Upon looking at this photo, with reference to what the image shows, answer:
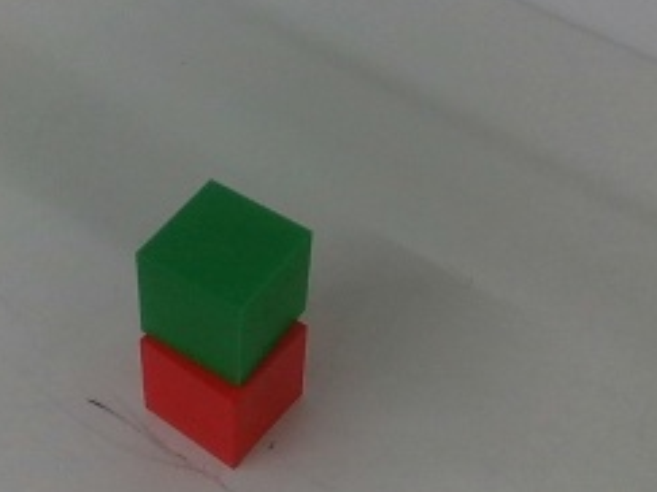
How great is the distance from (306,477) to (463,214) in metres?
0.17

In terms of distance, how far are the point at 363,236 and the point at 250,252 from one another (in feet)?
0.54

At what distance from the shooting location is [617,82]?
0.70 meters

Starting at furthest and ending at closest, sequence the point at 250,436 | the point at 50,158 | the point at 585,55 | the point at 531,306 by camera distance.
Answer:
the point at 585,55 → the point at 50,158 → the point at 531,306 → the point at 250,436

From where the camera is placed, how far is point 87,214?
610 millimetres

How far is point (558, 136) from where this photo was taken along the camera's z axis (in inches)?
26.47

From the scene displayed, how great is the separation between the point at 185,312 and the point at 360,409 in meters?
0.12

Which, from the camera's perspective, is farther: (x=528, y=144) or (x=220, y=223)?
(x=528, y=144)

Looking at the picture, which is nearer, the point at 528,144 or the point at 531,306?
the point at 531,306

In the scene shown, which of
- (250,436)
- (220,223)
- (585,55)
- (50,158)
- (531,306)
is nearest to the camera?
(220,223)

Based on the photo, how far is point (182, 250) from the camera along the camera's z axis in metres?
0.46

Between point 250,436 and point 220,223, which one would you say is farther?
point 250,436

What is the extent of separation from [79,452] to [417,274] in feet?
0.61

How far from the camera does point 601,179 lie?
652 mm

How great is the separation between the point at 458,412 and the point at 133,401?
143 millimetres

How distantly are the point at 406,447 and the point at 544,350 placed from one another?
8.7cm

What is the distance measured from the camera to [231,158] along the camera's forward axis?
644 millimetres

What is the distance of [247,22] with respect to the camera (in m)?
0.72

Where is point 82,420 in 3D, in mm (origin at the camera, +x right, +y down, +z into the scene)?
(-107, 76, 530)

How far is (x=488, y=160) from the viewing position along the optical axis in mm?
656

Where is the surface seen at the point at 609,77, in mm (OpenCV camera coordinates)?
(160, -97, 708)

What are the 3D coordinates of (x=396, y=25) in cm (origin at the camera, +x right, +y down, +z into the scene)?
(4.0, -13.2, 72.8)

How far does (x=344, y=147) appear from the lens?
2.153ft
